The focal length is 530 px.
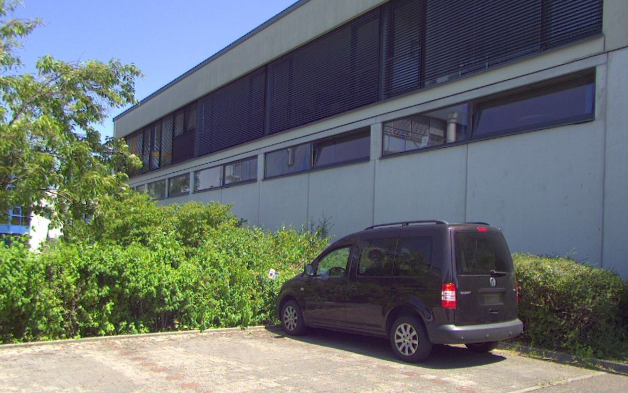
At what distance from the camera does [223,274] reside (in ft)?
32.6

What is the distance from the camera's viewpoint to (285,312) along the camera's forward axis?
9.31m

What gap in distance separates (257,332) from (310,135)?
9172mm

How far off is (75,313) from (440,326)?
18.4ft

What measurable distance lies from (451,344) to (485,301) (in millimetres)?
1314

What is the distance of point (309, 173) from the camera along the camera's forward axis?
55.0ft

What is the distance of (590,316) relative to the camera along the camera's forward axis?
777 centimetres

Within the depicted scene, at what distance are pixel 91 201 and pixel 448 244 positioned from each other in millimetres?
7358

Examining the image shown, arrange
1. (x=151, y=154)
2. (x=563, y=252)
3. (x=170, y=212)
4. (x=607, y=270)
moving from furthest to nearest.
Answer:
(x=151, y=154)
(x=170, y=212)
(x=563, y=252)
(x=607, y=270)

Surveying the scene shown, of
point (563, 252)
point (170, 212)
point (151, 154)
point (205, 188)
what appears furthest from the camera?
point (151, 154)

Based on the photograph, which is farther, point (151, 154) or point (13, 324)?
point (151, 154)

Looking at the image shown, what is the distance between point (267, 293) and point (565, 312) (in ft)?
16.7

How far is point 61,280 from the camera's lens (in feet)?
25.9

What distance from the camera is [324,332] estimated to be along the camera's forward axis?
29.9 ft

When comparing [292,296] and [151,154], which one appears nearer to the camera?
[292,296]

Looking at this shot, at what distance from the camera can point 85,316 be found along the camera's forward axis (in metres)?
8.04

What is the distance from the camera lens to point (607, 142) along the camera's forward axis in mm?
10181

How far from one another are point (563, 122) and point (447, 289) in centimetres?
558

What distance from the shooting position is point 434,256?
698cm

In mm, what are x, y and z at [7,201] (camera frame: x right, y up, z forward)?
(-4971, -54, 8126)

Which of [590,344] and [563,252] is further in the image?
[563,252]

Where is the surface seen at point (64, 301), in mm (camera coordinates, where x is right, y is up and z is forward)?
(-3992, -1593, 7986)

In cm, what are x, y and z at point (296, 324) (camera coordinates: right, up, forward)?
(-32, -213, 901)
